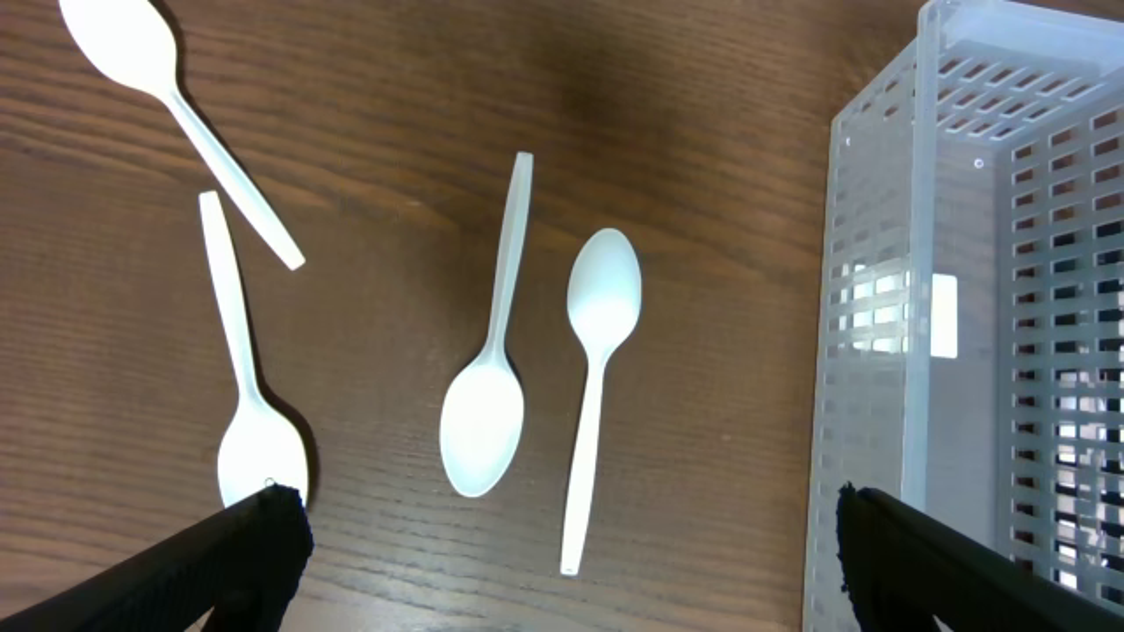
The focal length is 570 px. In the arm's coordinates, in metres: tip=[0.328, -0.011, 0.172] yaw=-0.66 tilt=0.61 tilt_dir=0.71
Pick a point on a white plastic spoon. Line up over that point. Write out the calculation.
White plastic spoon: pixel (118, 27)
Going straight down, the gripper lands at: (512, 439)
Error right in the picture ≈ -0.192 m
Error up in the picture ≈ 0.194 m
Picture right, in the arm's axes = (cos(yaw), sin(yaw)) = (cos(-0.66), sin(-0.66)) = (0.790, -0.613)
Picture up, in the arm's axes = (-sin(yaw), cos(yaw)) = (0.613, 0.790)
Move = error right × picture right + error up × picture up = -0.192 × (0.790, -0.613) + 0.194 × (0.613, 0.790) = (-0.033, 0.271) m
Target = tip + move = (0.328, -0.011) + (-0.033, 0.271) = (0.295, 0.260) m
Distance to move = √((-0.033)² + 0.271²) = 0.273 m
Lined up to begin with (within 0.02 m)? 0.273 ≥ 0.02, so no
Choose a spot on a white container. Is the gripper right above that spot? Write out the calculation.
White container: pixel (970, 394)
Going straight down, the gripper lands at: (512, 439)
Error right in the picture ≈ 0.246 m
Error up in the picture ≈ 0.022 m
Picture right, in the arm's axes = (cos(yaw), sin(yaw)) = (cos(-0.66), sin(-0.66)) = (0.790, -0.613)
Picture up, in the arm's axes = (-sin(yaw), cos(yaw)) = (0.613, 0.790)
Move = error right × picture right + error up × picture up = 0.246 × (0.790, -0.613) + 0.022 × (0.613, 0.790) = (0.208, -0.133) m
Target = tip + move = (0.328, -0.011) + (0.208, -0.133) = (0.536, -0.144) m
Distance to move = √(0.208² + (-0.133)²) = 0.247 m
Lined up (within 0.02 m)? 0.247 ≥ 0.02, so no
